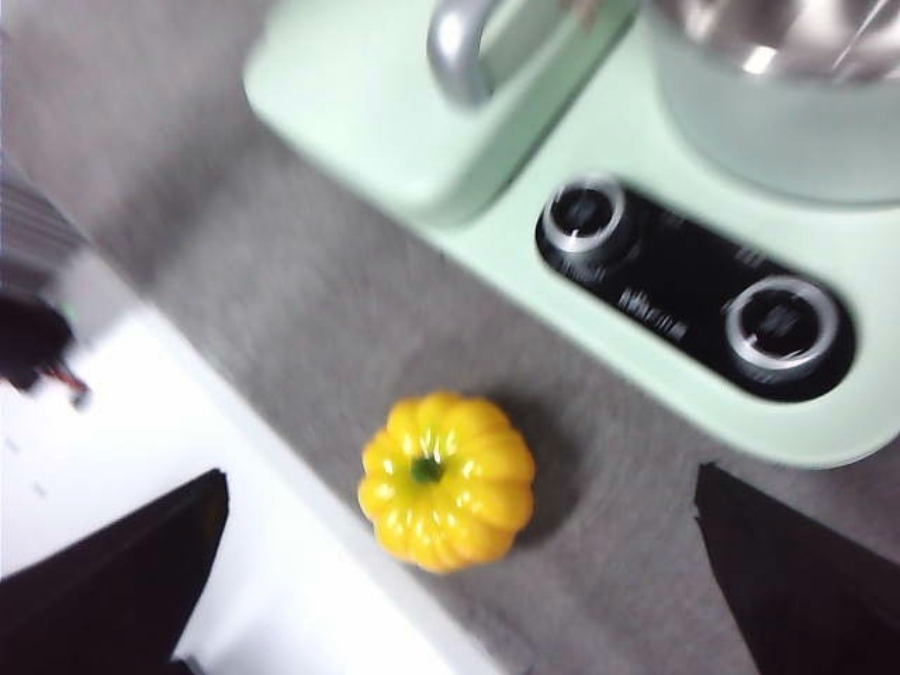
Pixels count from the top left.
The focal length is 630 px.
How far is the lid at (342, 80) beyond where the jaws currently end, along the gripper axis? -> Something like 231 mm.
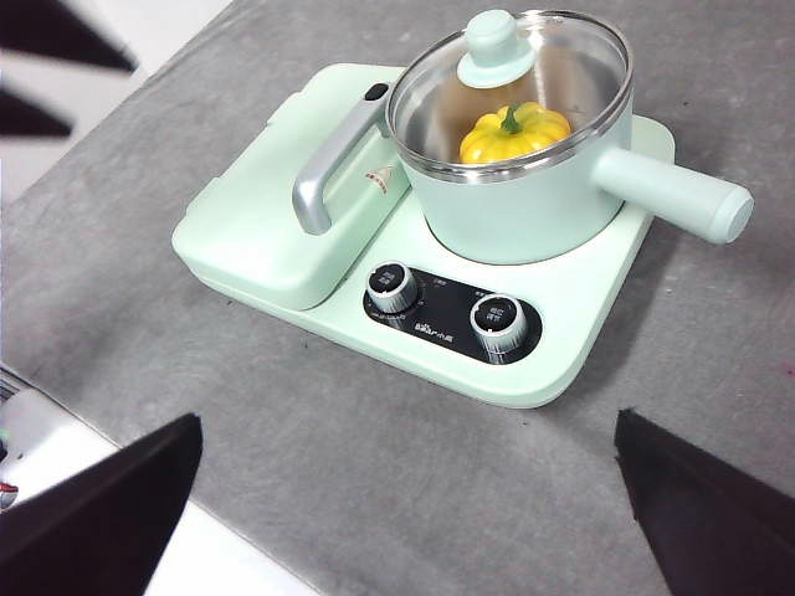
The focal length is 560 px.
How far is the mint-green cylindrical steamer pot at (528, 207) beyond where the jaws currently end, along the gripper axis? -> Something like 232 mm.
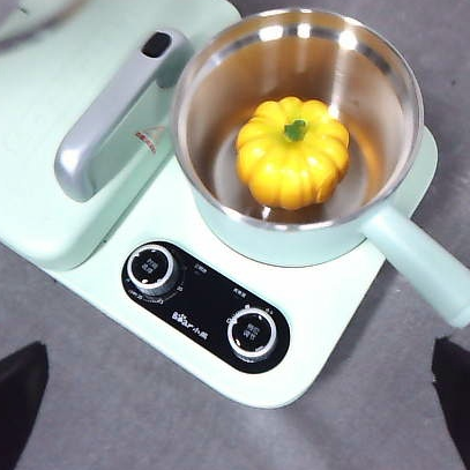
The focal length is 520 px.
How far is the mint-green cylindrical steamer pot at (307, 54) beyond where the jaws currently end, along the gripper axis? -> Something like 270 mm.
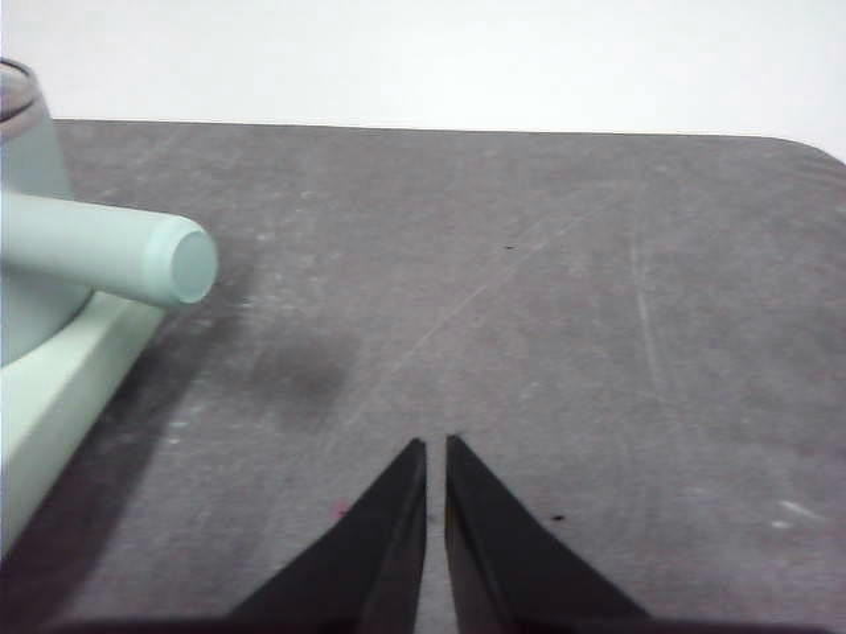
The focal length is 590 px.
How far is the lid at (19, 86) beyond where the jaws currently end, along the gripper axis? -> Something like 153 mm.
